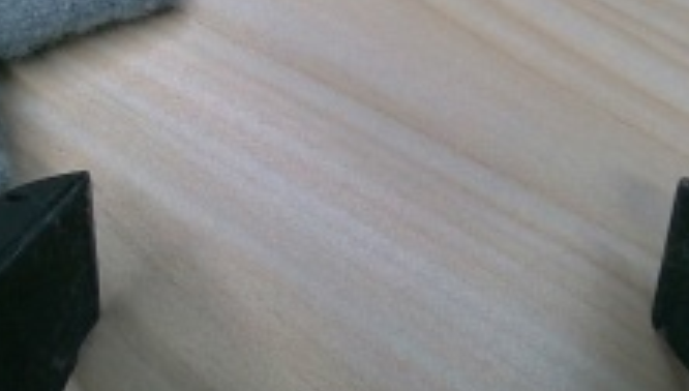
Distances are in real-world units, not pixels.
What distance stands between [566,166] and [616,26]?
0.033 meters

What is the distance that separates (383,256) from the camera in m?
0.108

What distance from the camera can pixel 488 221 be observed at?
0.363ft

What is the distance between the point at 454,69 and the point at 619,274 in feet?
0.146

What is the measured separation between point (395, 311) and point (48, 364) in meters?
0.050

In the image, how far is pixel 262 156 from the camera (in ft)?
0.374

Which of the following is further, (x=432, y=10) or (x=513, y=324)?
(x=432, y=10)

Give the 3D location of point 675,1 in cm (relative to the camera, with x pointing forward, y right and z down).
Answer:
(13.2, 6.4, -3.8)

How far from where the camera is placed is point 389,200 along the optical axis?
11.2 centimetres

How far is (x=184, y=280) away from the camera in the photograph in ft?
0.342

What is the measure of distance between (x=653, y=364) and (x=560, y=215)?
1.01 inches

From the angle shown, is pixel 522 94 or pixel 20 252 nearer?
pixel 20 252

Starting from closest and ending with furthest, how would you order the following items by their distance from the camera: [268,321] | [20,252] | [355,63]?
[20,252] → [268,321] → [355,63]

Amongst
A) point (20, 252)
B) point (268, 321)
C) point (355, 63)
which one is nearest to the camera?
point (20, 252)

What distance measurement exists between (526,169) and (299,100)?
4.1 centimetres

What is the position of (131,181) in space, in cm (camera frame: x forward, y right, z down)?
(11.1, -3.5, -0.2)

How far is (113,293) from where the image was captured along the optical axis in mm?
103

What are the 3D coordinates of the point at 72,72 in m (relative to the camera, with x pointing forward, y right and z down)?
(0.119, -0.049, -0.022)

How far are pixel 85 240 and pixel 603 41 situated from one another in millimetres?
98

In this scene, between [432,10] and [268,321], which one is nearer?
[268,321]

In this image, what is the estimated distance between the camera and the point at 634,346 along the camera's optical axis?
0.104m

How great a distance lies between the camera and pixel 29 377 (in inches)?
2.77

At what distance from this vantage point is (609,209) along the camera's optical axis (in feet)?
0.370
